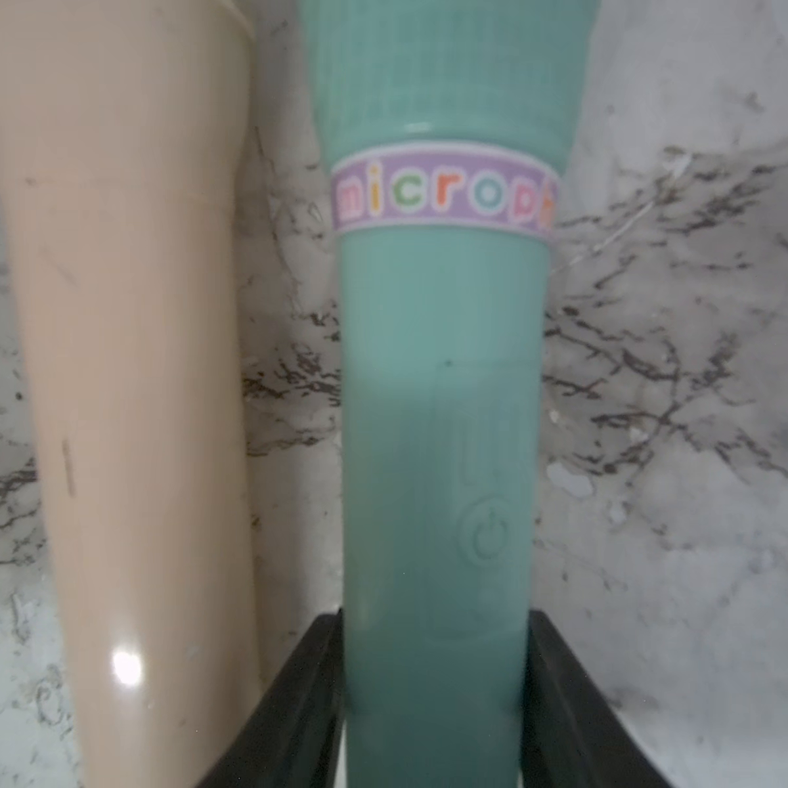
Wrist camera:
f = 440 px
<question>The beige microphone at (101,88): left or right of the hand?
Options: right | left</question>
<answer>left</answer>
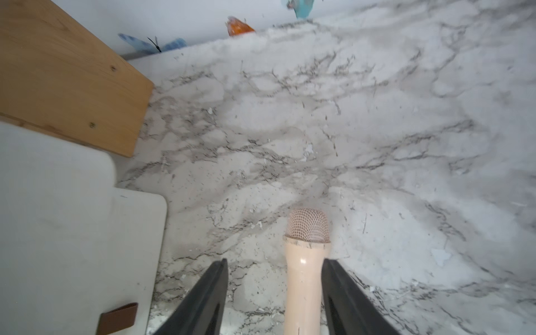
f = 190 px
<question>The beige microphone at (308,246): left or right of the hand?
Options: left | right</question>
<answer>right</answer>
